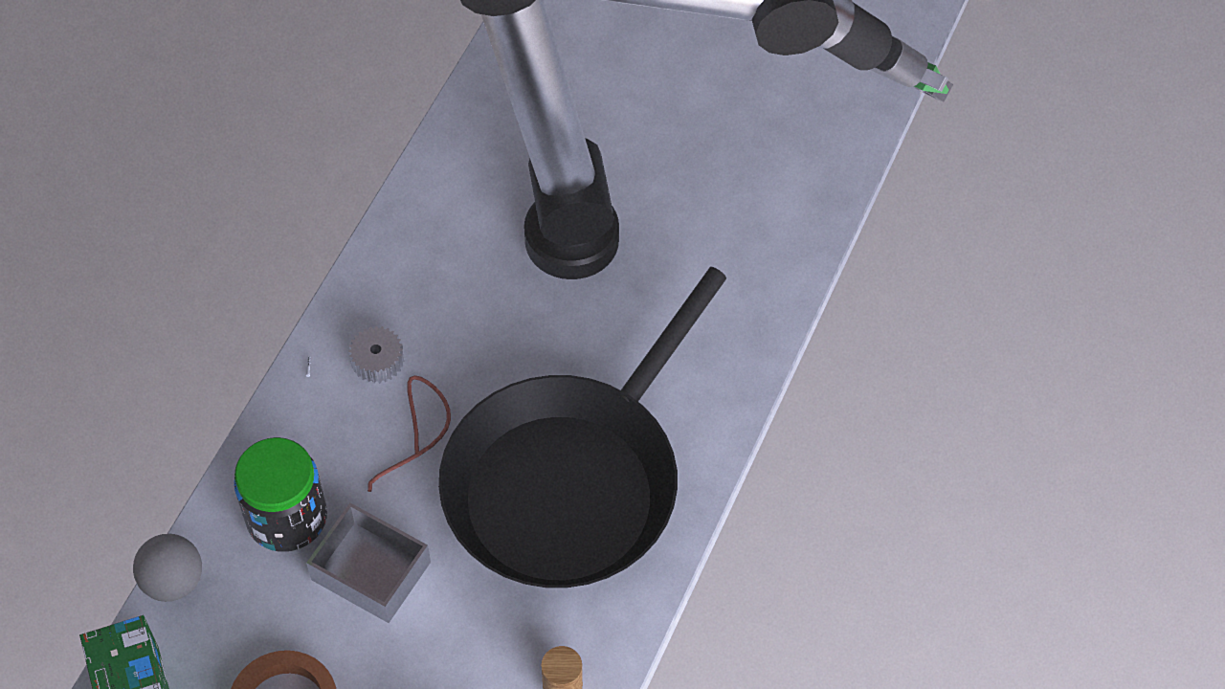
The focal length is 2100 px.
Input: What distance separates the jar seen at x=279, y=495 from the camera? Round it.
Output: roughly 2.0 m
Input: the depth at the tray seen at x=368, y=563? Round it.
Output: roughly 2.1 m
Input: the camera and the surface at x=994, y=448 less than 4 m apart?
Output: yes
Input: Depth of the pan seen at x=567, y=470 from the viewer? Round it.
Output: roughly 2.2 m
